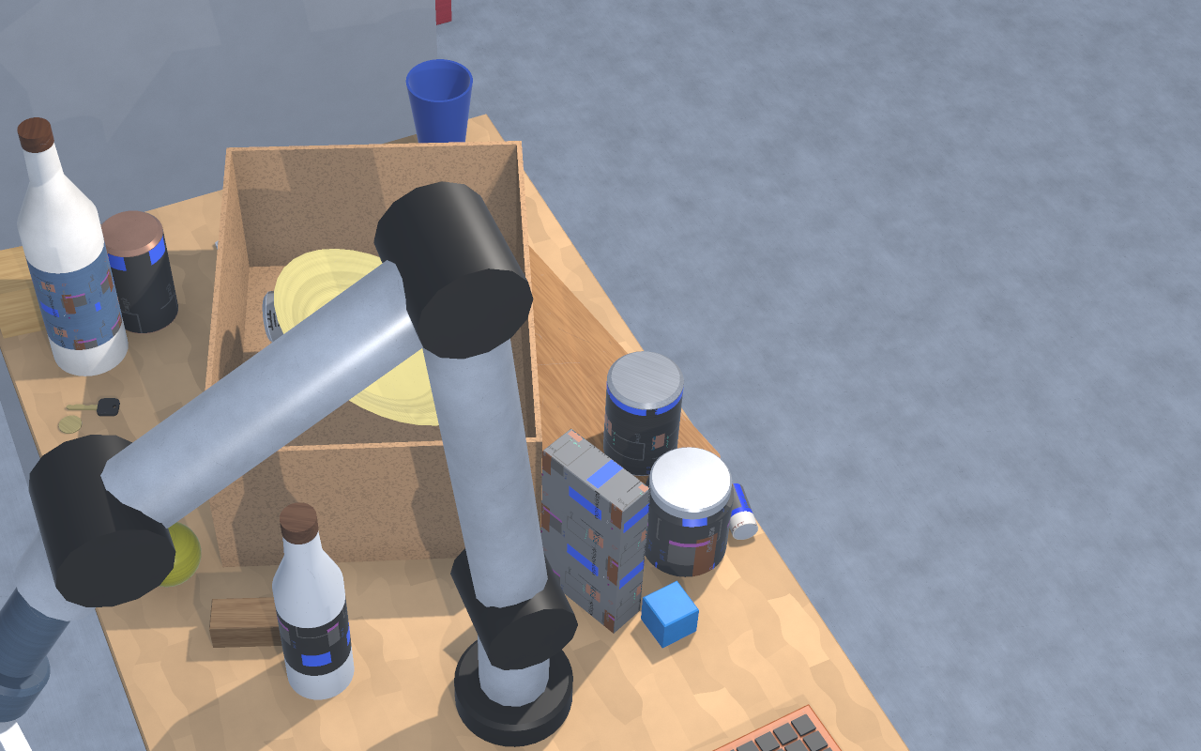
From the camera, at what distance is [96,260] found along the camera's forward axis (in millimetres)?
1786

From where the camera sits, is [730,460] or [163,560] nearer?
[163,560]

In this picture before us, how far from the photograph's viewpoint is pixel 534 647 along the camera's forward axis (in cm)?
151.7

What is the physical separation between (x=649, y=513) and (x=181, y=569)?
1.421ft

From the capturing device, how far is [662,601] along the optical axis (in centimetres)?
167.9

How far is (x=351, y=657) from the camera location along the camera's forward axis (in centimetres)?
163.8

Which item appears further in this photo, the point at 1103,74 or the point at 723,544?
the point at 1103,74

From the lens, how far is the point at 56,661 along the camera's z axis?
2534 mm

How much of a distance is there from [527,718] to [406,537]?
22.4 cm

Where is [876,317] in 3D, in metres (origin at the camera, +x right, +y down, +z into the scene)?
(0.454, -0.095, 3.020)

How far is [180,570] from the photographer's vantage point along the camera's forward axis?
1684 millimetres

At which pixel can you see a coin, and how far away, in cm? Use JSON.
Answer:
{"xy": [70, 424], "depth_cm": 183.7}

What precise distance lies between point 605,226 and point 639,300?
182mm

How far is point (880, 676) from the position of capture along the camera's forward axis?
2.564 m

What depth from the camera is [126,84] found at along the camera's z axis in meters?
2.139

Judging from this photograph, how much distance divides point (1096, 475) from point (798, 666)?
4.193ft

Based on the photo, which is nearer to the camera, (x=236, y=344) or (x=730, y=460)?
(x=236, y=344)

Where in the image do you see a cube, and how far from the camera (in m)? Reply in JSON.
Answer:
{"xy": [669, 614], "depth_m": 1.670}

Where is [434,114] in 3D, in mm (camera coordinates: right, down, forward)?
(-185, -292, 2051)
